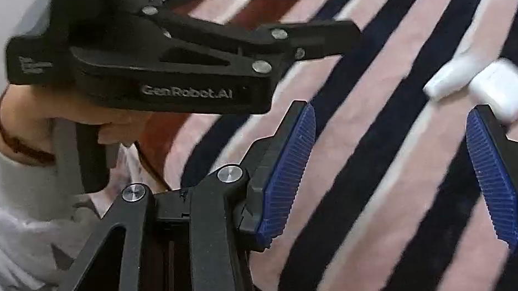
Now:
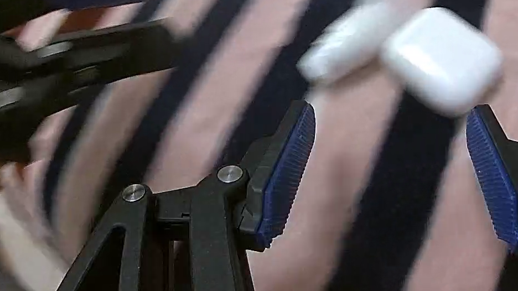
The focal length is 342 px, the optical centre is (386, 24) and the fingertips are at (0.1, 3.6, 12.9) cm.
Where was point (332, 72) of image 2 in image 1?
[440, 93]
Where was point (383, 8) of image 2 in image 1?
[471, 59]
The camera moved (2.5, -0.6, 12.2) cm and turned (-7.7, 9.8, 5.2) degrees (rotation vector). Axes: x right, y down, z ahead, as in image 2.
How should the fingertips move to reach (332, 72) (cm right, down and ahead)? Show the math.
Same point in image 1: (440, 93)
Lens distortion: too large to triangulate
Depth by eye ≈ 16.0 cm
Right of the camera = (x - centre x) × depth / focal length = (332 - 386) × 16.0 / 342 = -2.5 cm
Down from the camera = (y - centre y) × depth / focal length = (72 - 24) × 16.0 / 342 = 2.2 cm
From the fingertips = (right, down, depth) - fingertips = (-2.5, 2.2, 16.0) - (0.1, 3.6, 12.9) = (-2.6, -1.4, 3.1) cm
Would closing now pinch that exact spot? no
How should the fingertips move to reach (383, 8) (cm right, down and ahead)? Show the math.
Same point in image 1: (471, 59)
Lens distortion: too large to triangulate
Depth by eye ≈ 17.6 cm
Right of the camera = (x - centre x) × depth / focal length = (383 - 386) × 17.6 / 342 = -0.2 cm
Down from the camera = (y - centre y) × depth / focal length = (8 - 24) × 17.6 / 342 = -0.8 cm
From the fingertips = (right, down, depth) - fingertips = (-0.2, -0.8, 17.6) - (0.1, 3.6, 12.9) = (-0.3, -4.4, 4.7) cm
Would closing now pinch that exact spot? no
